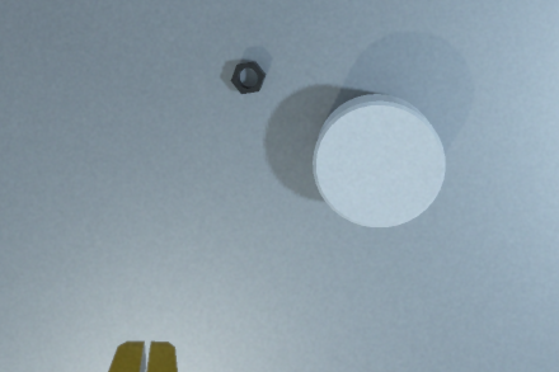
| TCP to the nut along tool axis (meters) | 0.18 |
| lateral gap from the fingertips to the cylinder (meters; positive means right) | +0.07 |
| lateral correction for pixel (10, 116) (meters; count right as positive) | -0.09 |
| the cylinder forward distance from tips along the approach axis (meters) | 0.14 |
| fingertip plane to pixel (10, 116) (meters) | 0.20 |
| the nut left or right of hand | right |
